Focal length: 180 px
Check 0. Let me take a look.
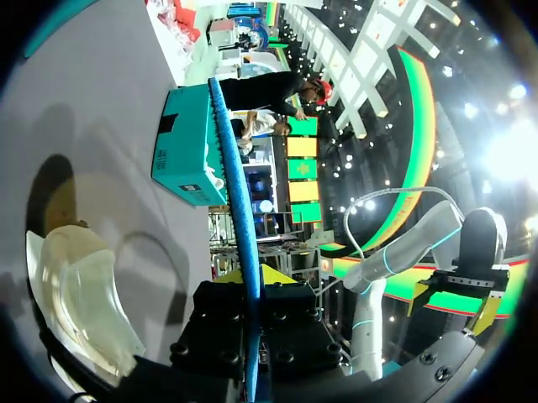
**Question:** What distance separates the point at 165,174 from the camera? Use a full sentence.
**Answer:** The point at 165,174 lies at roughly 0.37 m from the camera.

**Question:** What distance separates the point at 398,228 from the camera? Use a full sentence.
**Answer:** The point at 398,228 is at a depth of 3.83 m.

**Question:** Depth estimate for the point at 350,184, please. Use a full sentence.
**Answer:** The point at 350,184 has a depth from the camera of 5.67 m.

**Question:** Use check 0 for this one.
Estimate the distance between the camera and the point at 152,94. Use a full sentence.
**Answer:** Along the camera's viewing axis, the point at 152,94 is 0.33 m out.

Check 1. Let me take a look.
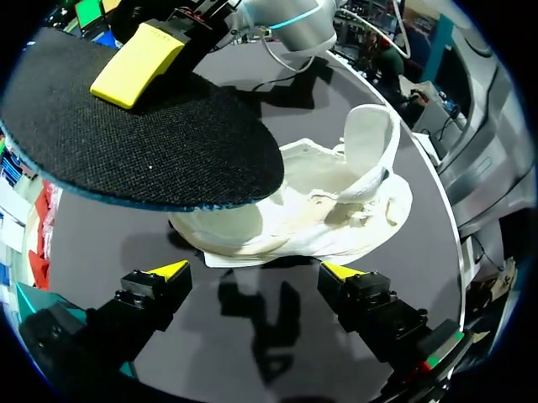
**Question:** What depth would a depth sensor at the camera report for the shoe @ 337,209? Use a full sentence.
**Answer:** The shoe @ 337,209 sits 0.12 m from the camera.

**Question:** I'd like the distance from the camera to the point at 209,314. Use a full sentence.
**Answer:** The z-distance from the camera to the point at 209,314 is 0.17 m.

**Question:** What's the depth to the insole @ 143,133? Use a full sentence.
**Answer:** The scene depth at the insole @ 143,133 is 0.05 m.

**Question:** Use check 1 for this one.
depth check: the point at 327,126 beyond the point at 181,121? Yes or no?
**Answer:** yes

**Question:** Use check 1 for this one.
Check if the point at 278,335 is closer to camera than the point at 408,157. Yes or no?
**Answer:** yes

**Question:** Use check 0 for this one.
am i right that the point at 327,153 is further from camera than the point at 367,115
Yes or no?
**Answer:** yes

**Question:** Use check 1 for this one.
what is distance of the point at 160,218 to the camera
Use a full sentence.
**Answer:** The scene depth at the point at 160,218 is 0.23 m.

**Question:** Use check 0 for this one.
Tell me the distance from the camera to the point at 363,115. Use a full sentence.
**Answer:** The depth of the point at 363,115 is 4.58 m.

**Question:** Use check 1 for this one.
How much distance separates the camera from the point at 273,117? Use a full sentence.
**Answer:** The z-distance from the camera to the point at 273,117 is 0.31 m.

